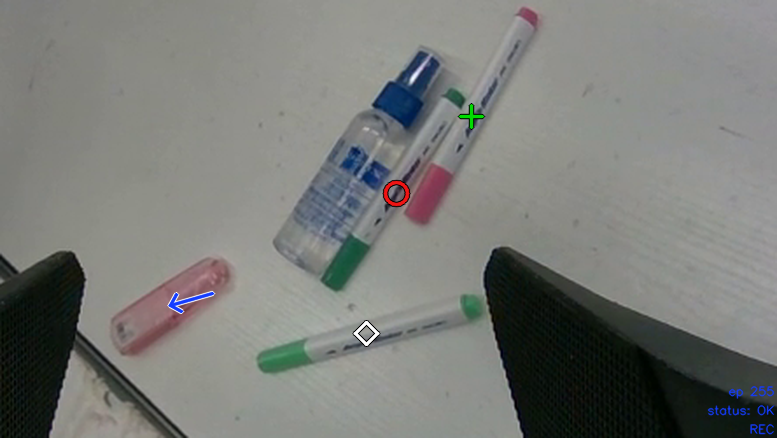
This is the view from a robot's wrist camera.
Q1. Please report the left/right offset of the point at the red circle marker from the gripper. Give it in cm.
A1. right: 5.6

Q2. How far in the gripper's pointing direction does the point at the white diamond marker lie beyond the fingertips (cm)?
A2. 7.4

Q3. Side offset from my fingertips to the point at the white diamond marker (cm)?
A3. right: 3.9

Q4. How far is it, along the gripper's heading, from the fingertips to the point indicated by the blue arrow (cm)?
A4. 11.3

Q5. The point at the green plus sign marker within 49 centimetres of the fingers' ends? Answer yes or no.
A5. Yes

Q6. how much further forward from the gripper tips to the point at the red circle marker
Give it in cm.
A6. 13.5

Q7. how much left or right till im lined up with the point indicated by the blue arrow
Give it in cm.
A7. left: 6.9

